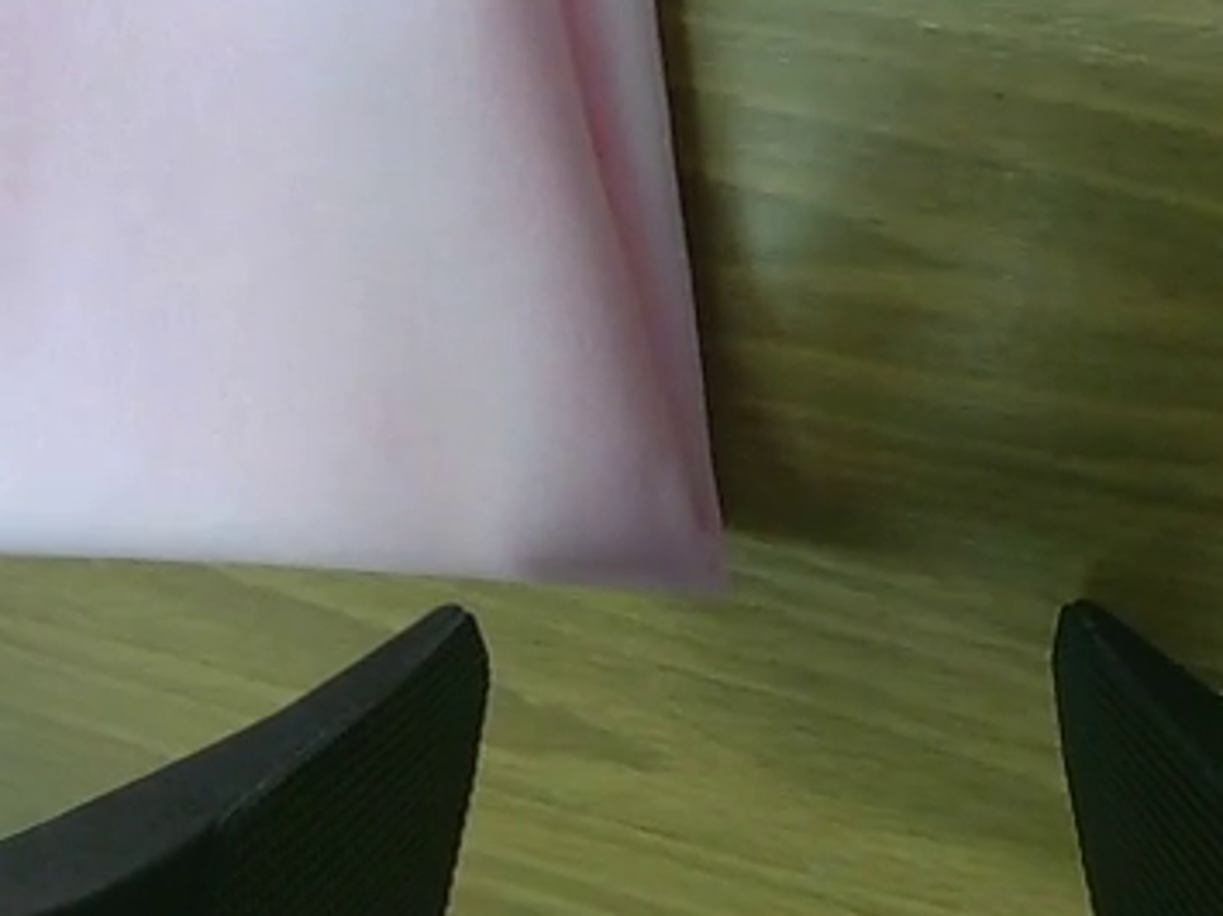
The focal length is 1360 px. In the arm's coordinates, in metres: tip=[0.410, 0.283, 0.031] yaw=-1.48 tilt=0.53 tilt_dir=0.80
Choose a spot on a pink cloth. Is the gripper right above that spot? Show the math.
Pink cloth: at (191, 173)
Where the gripper would land: (807, 569)
Offset right in the picture ≈ -0.062 m
Offset up in the picture ≈ 0.048 m
Picture right, in the arm's axes = (cos(yaw), sin(yaw)) = (cos(-1.48), sin(-1.48)) = (0.091, -0.996)
Picture up, in the arm's axes = (-sin(yaw), cos(yaw)) = (0.996, 0.091)
Move = offset right · picture right + offset up · picture up = -0.062 · (0.091, -0.996) + 0.048 · (0.996, 0.091) = (0.042, 0.066) m
Target = tip + move = (0.410, 0.283) + (0.042, 0.066) = (0.452, 0.349) m
Length of the move = √(0.042² + 0.066²) = 0.078 m
Lined up (within 0.02 m)? 0.078 ≥ 0.02, so no
